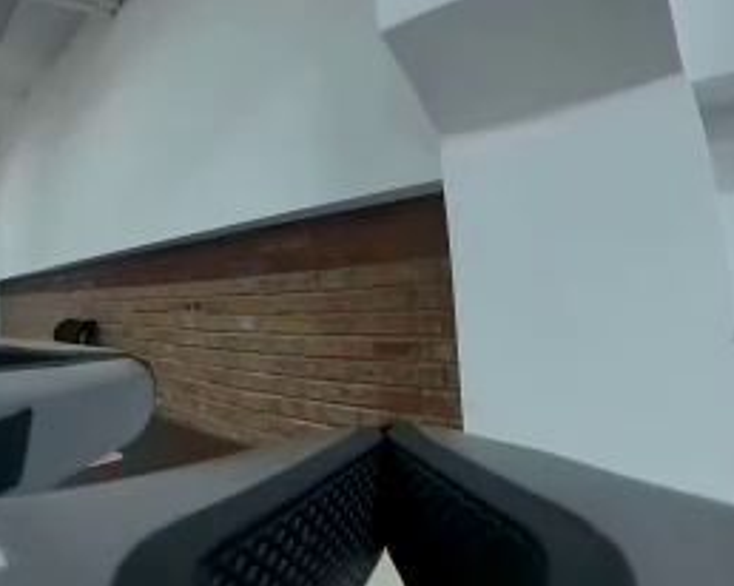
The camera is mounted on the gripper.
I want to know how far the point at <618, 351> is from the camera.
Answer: Around 1.8 ft.
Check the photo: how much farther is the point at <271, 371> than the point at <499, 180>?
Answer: Around 2.0 ft.
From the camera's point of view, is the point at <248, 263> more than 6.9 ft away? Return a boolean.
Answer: False
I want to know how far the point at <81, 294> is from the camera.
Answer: Around 7.3 ft.
